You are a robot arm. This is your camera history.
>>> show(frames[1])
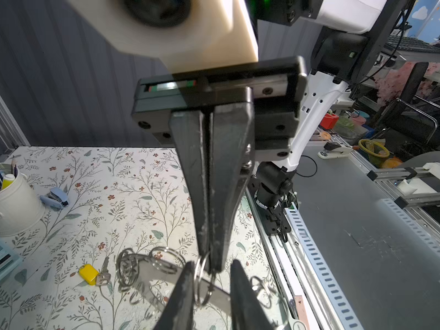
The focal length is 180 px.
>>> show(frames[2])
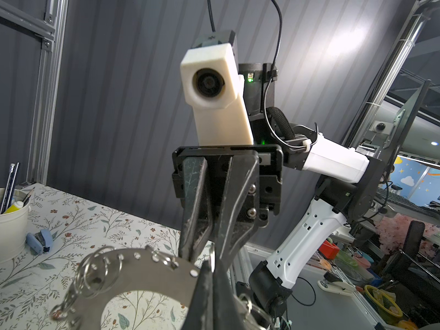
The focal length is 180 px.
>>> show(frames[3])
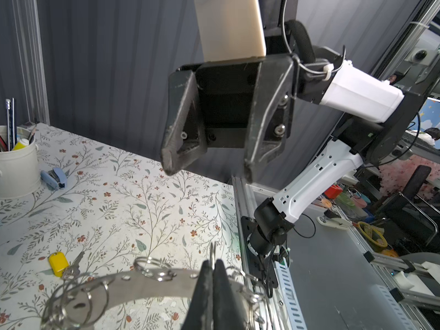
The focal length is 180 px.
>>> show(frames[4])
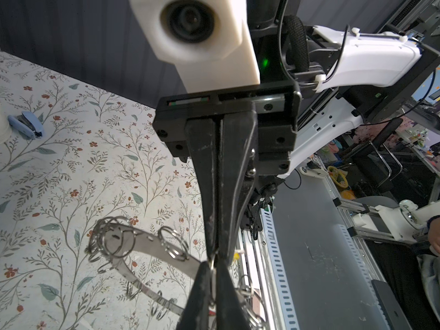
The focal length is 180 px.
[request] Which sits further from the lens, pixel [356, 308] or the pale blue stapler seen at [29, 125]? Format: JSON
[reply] {"estimate": "pixel [356, 308]"}
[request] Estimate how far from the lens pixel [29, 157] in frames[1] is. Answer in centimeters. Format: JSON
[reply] {"estimate_cm": 53.5}
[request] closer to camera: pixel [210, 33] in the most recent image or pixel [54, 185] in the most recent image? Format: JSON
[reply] {"estimate": "pixel [210, 33] in the most recent image"}
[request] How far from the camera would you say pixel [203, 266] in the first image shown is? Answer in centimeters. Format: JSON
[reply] {"estimate_cm": 9.5}
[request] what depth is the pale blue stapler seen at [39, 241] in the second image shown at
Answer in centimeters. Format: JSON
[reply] {"estimate_cm": 41.5}
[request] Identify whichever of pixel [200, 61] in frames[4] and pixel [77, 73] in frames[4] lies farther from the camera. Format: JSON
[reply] {"estimate": "pixel [77, 73] in frames[4]"}
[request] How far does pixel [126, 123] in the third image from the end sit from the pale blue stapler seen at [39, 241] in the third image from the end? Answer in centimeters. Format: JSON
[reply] {"estimate_cm": 38.1}
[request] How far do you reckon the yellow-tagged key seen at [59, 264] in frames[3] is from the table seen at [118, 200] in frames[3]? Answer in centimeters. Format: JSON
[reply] {"estimate_cm": 18.1}
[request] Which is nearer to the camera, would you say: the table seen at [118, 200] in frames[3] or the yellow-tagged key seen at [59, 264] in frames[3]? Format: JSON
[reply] {"estimate": "yellow-tagged key"}
